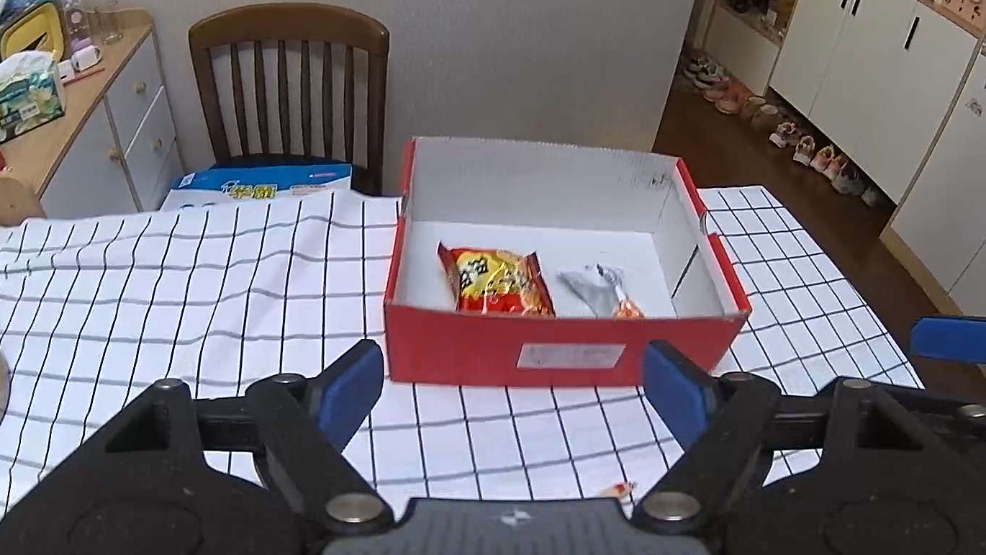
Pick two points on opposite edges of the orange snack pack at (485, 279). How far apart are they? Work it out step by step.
Actual size ≈ 8.7 cm
Opposite edges: (447, 278), (545, 283)
Apparent size = √((545 − 447)² + (283 − 278)²) = 98 px
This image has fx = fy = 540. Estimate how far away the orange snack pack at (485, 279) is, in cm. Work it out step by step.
Depth = focal length × actual size / apparent size = 540 × 8.7 / 98 = 47.9 cm
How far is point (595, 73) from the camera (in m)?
1.34
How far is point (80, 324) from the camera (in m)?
0.40
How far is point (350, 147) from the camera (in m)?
1.17
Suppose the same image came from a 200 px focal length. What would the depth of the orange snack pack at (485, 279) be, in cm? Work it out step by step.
Depth = focal length × actual size / apparent size = 200 × 8.7 / 98 = 17.8 cm
